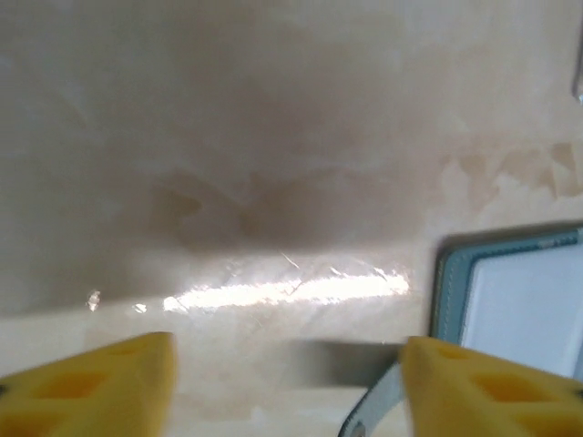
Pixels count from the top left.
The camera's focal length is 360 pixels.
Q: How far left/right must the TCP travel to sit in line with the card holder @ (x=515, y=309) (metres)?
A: right: 0.087 metres
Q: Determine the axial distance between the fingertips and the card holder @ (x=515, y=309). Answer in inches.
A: 1.5 inches
